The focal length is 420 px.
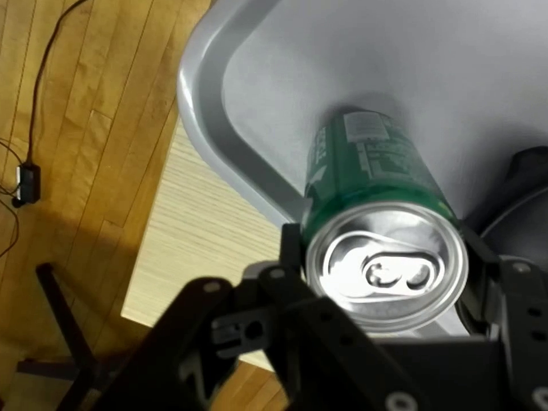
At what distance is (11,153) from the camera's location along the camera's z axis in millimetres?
1150

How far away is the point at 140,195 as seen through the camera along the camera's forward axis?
3.790 ft

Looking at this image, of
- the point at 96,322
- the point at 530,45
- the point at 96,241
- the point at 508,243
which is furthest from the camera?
the point at 96,322

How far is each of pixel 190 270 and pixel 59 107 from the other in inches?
37.07

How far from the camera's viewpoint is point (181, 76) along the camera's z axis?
214mm

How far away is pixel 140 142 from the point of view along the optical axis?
107.5 centimetres

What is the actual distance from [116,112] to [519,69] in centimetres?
100.0

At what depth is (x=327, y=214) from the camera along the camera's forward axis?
139 millimetres

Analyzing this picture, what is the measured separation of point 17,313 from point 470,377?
1678 millimetres

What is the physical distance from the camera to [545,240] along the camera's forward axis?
0.227 meters

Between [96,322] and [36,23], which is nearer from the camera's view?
[36,23]

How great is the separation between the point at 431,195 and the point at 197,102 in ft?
0.448

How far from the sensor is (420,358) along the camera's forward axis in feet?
0.287

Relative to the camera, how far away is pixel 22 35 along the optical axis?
991 mm

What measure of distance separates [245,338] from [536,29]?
0.645 ft

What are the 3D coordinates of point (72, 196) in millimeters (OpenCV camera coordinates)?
(-558, -25, 1189)

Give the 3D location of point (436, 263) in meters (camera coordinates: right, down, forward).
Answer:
(0.054, 0.019, 0.137)

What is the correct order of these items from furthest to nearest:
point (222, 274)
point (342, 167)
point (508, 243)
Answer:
point (222, 274)
point (508, 243)
point (342, 167)

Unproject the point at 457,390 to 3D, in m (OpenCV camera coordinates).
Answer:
(0.035, 0.035, 0.078)

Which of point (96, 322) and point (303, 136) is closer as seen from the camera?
point (303, 136)

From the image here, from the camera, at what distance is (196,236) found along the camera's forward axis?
0.937 feet

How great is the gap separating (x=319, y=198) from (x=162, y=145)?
977mm
